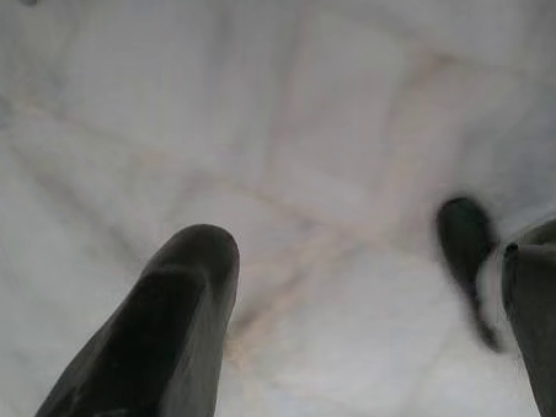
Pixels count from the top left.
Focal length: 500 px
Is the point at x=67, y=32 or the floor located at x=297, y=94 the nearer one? the floor located at x=297, y=94
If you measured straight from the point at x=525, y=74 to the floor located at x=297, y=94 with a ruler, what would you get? approximately 0.292 meters
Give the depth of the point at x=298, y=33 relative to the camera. approximately 0.678 meters
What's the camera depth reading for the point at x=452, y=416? approximately 0.639 meters
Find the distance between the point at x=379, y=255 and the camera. approximately 0.653 meters
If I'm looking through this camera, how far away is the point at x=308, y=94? approximately 0.670 meters
